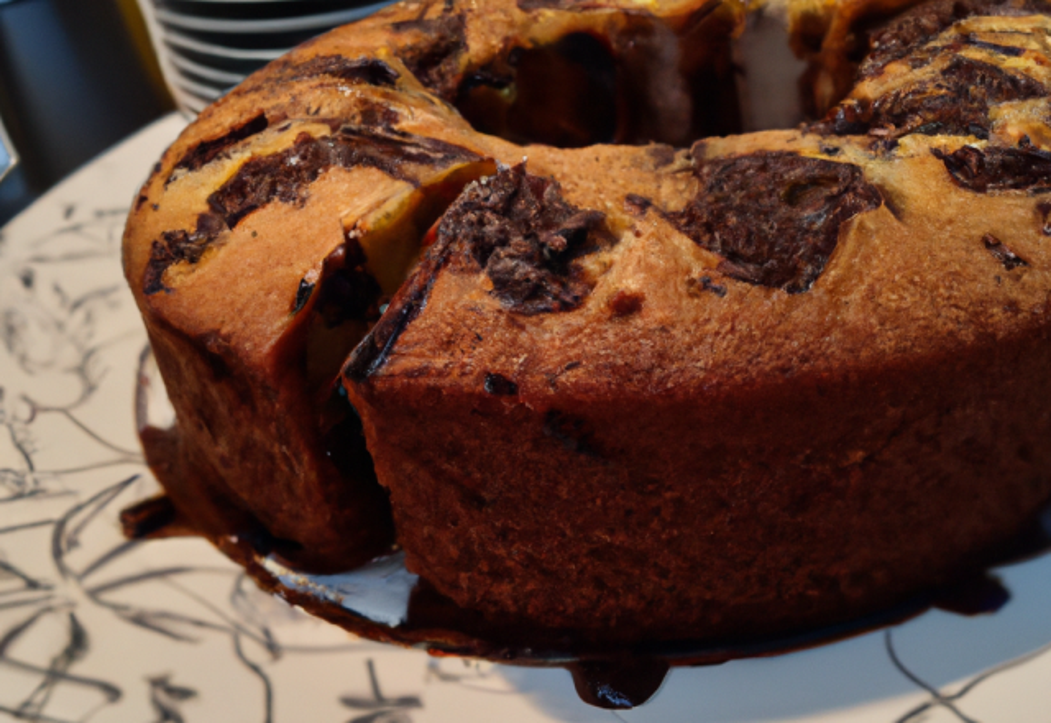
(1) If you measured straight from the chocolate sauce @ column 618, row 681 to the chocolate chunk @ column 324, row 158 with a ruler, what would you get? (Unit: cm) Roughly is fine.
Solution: 13 cm
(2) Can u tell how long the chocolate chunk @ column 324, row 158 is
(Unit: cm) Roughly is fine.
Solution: 6 cm
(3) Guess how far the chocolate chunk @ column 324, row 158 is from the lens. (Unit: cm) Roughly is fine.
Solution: 30 cm
